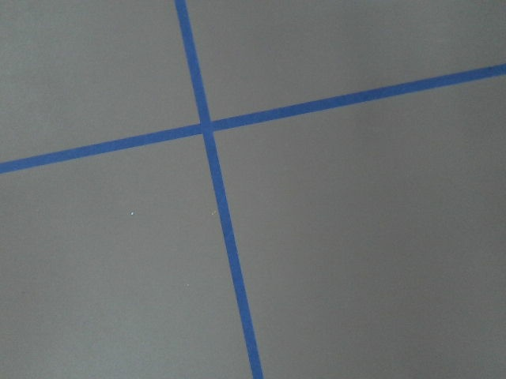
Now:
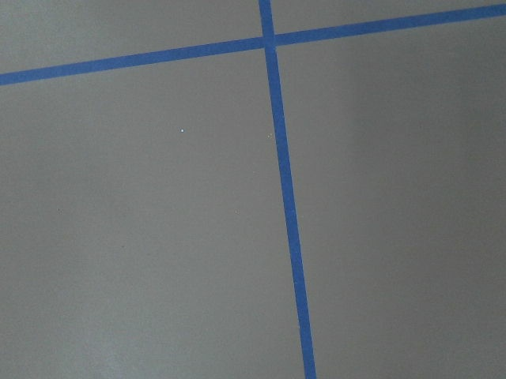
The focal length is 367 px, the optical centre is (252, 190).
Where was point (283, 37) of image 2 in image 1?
[219, 123]
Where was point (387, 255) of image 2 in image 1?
[331, 316]
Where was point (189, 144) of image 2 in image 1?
[140, 226]
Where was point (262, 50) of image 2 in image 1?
[201, 135]
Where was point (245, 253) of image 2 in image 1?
[199, 323]
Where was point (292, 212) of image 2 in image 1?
[240, 281]
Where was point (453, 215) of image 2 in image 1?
[389, 274]
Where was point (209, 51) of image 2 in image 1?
[152, 140]
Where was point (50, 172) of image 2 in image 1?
[13, 260]
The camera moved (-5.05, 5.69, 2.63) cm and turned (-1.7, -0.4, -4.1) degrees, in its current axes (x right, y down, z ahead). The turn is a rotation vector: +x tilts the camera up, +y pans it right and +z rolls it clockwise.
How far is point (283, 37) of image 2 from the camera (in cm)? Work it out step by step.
Same point in image 1: (219, 123)
Lens distortion: small
Without the rotation = (219, 123) rotated by (1.7, 0.4, 4.1) degrees = (227, 110)
Disparity in y = 110 - 37 = 73 px
Pixels from centre = 110 - 190 = -80 px
Depth = (focal length * move down - pixels from centre * move ahead) / disparity = (367 * 5.69 - (-80) * 2.63) / 73 = (2088.23 - (-210.4)) / 73 = 2298.63 / 73 = 31.5 cm
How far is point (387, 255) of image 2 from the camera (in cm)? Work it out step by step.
Same point in image 1: (331, 316)
Lens distortion: small
Without the rotation = (331, 316) rotated by (1.7, 0.4, 4.1) degrees = (324, 309)
Disparity in x = 324 - 387 = -63 px
Pixels from centre = 324 - 252 = 72 px
Depth = (focal length * move right - pixels from centre * move ahead) / disparity = (367 * (-5.05) - 72 * 2.63) / (-63) = (-1853.35 - 189.36) / (-63) = -2042.71 / (-63) = 32.4 cm
